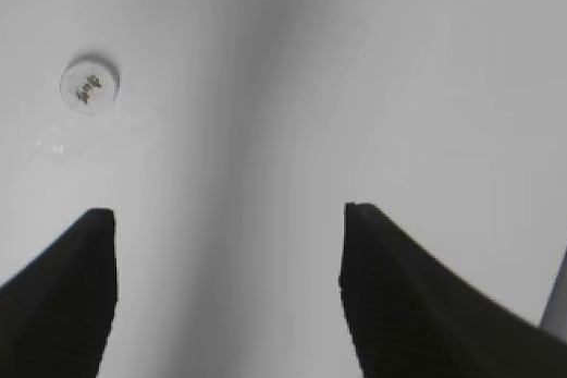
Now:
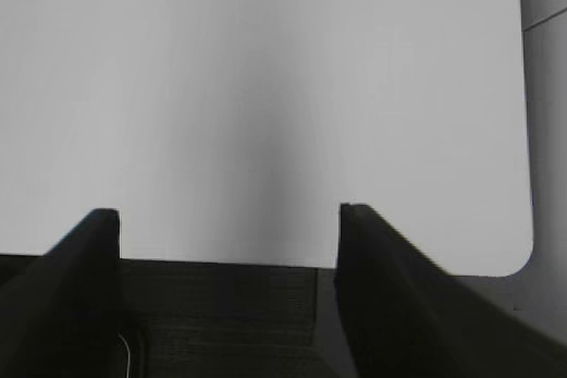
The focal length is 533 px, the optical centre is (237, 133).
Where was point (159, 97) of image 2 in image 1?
[130, 333]
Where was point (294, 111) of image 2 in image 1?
[283, 357]
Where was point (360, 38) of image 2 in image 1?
hidden
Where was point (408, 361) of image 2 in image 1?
on the gripper
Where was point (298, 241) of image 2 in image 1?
out of view
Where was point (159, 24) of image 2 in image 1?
[139, 254]
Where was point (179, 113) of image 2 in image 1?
[151, 351]
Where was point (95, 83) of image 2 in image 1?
hidden
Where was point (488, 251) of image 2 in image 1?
out of view
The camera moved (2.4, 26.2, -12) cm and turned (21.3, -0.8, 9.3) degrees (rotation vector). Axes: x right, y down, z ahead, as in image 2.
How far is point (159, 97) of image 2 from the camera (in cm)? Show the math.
Same point in image 1: (130, 333)
Lens distortion: small
With the camera's turn undone = (130, 333) rotated by (-21.3, 0.8, -9.3) degrees = (172, 629)
Parallax in y = 629 - 97 = 532 px
Pixels from centre = 629 - 133 = 496 px
Depth = (focal length * move down - pixels from centre * move ahead) / parallax = (533 * 26.2 - 496 * (-12)) / 532 = (13964.6 - (-5952)) / 532 = 19916.6 / 532 = 37.4 cm
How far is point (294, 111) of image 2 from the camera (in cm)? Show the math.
Same point in image 1: (283, 357)
Lens distortion: small
With the camera's turn undone = (283, 357) rotated by (-21.3, 0.8, -9.3) degrees = (369, 633)
Parallax in y = 633 - 111 = 522 px
Pixels from centre = 633 - 133 = 500 px
Depth = (focal length * move down - pixels from centre * move ahead) / parallax = (533 * 26.2 - 500 * (-12)) / 522 = (13964.6 - (-6000)) / 522 = 19964.6 / 522 = 38.2 cm
